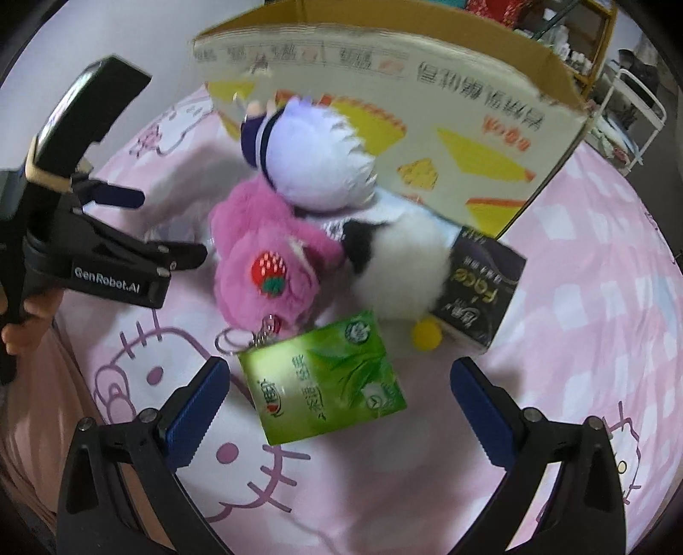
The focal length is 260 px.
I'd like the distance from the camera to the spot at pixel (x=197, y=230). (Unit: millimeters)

179

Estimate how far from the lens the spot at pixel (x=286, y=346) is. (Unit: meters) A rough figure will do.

0.12

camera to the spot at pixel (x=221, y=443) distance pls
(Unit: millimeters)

130

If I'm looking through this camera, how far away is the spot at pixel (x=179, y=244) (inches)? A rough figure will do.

6

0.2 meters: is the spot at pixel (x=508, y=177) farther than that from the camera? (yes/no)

no

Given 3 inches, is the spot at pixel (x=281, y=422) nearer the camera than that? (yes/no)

no

